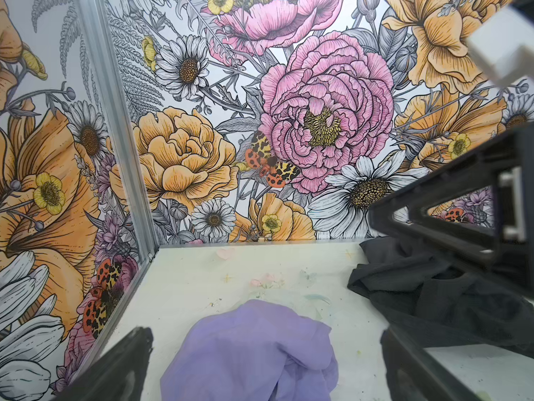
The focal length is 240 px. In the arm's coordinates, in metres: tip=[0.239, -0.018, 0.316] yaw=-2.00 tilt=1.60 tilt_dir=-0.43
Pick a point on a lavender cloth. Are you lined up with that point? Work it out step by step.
Lavender cloth: pixel (252, 371)
Spot straight below the gripper: below the image
Offset right in the image ≈ -0.017 m
Offset up in the image ≈ 0.130 m
Image right, in the arm's axes = (cos(yaw), sin(yaw)) = (cos(-2.00), sin(-2.00)) = (-0.416, -0.909)
Image up, in the arm's axes = (-sin(yaw), cos(yaw)) = (0.909, -0.416)
Move = offset right × image right + offset up × image up = -0.017 × (-0.416, -0.909) + 0.130 × (0.909, -0.416) = (0.125, -0.039) m
New position = tip + move = (0.239, -0.018) + (0.125, -0.039) = (0.364, -0.057) m
Length of the move = √(0.125² + (-0.039)²) = 0.131 m
Lined up (within 0.02 m)? 0.131 ≥ 0.02, so no
